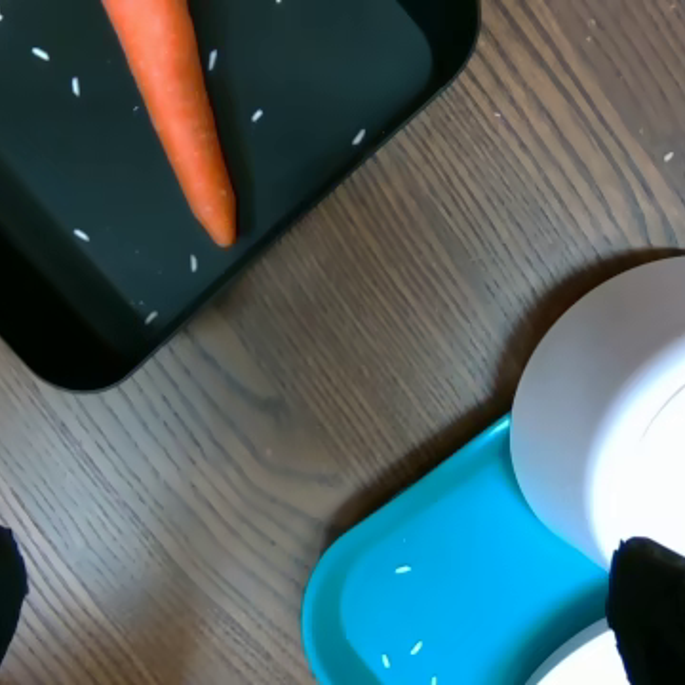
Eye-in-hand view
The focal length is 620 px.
Hey, quick one: is the black tray at column 4, row 162 or the teal tray at column 450, row 581 farther from the gripper's fingertips?

the black tray

Looking at the frame, which way is the teal tray at column 450, row 581 from the carrot, up or down?

down

Which way must the black tray at column 4, row 162 move to reach the carrot, left or right?

right

